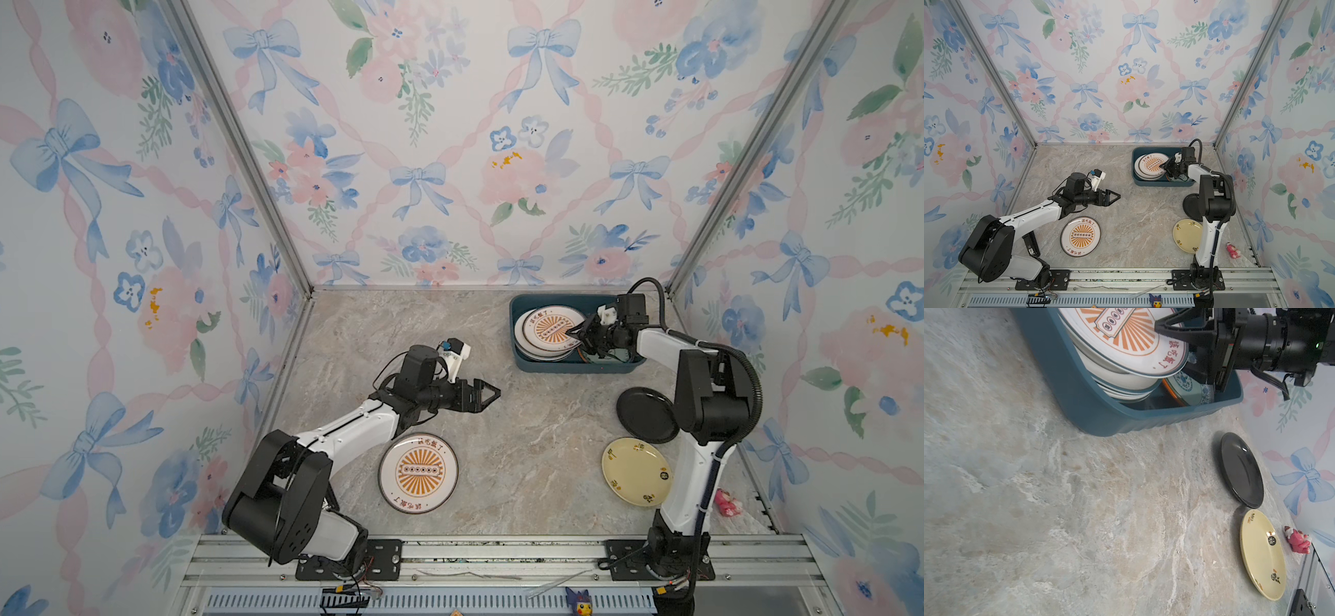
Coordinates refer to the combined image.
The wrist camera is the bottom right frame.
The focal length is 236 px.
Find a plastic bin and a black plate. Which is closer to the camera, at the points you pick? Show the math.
Plastic bin: at (1087, 402), depth ~ 20.6 cm
Black plate: at (1240, 471), depth ~ 47.5 cm
Comparison: 20.6 < 47.5
Closer: plastic bin
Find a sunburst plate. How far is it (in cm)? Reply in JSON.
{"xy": [1116, 317], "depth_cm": 27.4}
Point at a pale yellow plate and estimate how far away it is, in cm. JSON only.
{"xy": [1262, 553], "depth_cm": 45.0}
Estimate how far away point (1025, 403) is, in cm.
22.2
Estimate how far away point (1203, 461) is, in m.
0.408
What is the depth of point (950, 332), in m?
0.197
